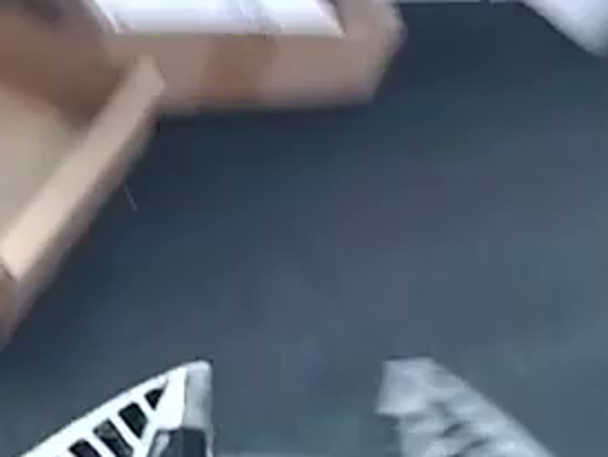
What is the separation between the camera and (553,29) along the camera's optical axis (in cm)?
87.5

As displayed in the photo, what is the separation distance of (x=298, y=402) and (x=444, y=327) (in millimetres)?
108

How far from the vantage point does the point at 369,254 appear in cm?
50.5

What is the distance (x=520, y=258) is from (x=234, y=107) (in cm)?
18.0

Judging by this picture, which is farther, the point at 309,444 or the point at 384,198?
the point at 384,198

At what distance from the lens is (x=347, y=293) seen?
0.47 metres

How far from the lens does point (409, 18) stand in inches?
30.21

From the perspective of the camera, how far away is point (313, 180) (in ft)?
1.76

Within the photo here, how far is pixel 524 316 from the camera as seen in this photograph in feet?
1.70

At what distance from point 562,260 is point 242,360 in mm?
241

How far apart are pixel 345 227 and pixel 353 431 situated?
0.14 m

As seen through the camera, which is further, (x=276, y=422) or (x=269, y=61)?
(x=269, y=61)

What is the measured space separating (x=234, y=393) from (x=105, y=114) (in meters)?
0.15

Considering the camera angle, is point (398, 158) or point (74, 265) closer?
point (74, 265)

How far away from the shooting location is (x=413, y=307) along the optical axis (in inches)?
19.12

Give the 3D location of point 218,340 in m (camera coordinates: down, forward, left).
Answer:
(0.046, 0.412, 0.035)

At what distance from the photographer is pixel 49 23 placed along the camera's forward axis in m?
0.50

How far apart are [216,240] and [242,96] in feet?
0.45

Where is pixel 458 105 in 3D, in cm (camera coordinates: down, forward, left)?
(-8.3, 68.0, -10.4)

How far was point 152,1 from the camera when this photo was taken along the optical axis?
0.54 m

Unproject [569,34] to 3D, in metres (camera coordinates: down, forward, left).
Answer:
(-0.168, 0.880, -0.229)
